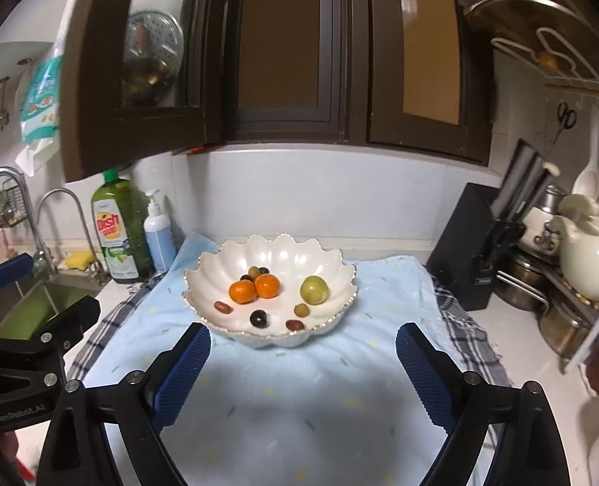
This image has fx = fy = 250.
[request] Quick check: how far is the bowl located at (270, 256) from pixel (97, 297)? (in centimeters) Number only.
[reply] 41.2
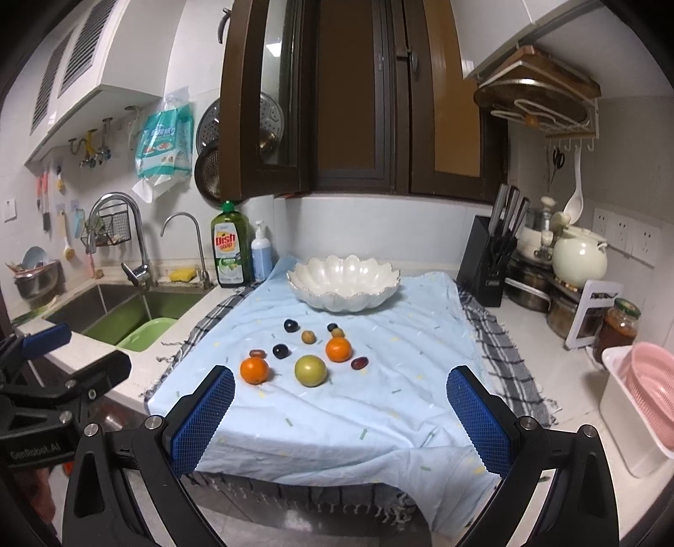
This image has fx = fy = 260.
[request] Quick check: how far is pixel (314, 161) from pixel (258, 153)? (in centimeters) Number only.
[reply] 37.8
